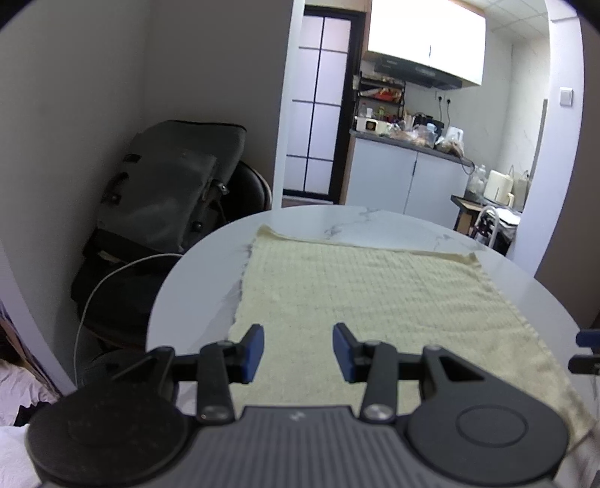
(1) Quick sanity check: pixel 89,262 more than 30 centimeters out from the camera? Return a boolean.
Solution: True
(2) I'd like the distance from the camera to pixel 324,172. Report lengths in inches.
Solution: 97.5 inches.
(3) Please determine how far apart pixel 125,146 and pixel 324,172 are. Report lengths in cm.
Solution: 202.0 centimeters.
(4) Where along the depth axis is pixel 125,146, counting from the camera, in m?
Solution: 0.683 meters.
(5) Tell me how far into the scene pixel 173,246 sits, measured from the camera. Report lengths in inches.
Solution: 23.2 inches.
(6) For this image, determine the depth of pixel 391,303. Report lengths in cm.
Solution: 26.3 centimeters.
